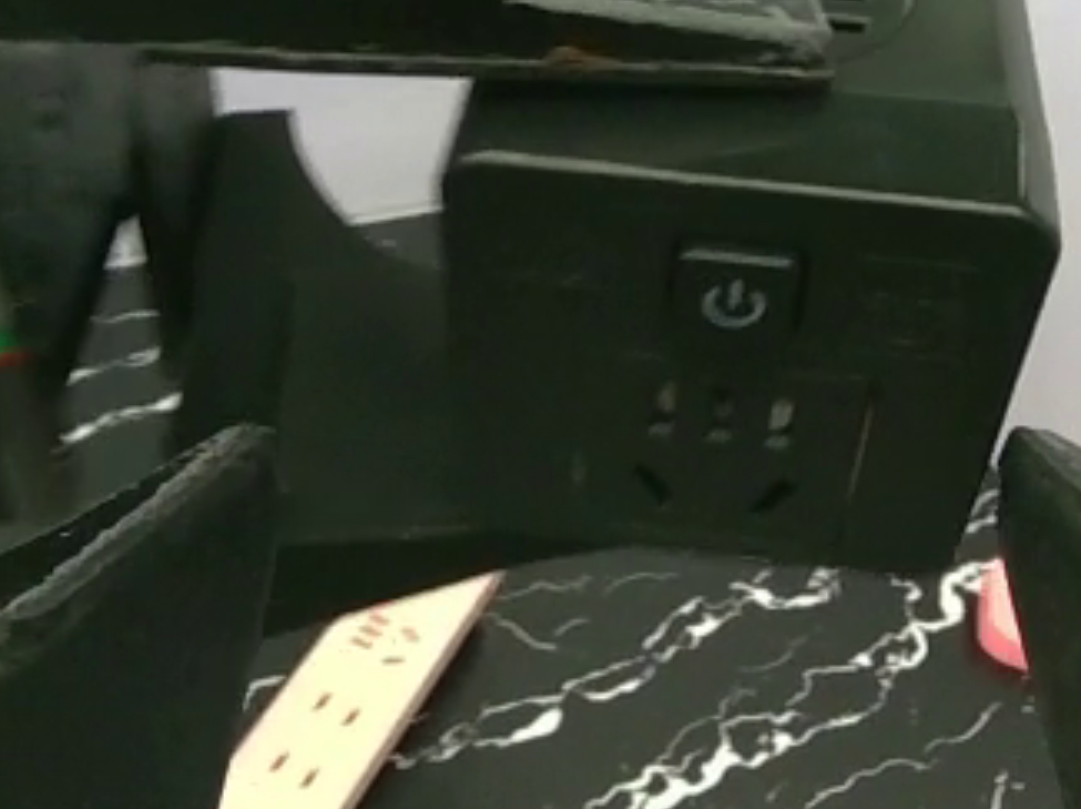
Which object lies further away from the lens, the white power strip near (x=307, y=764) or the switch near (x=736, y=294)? the white power strip
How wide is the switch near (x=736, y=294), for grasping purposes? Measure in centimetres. 1.2 centimetres
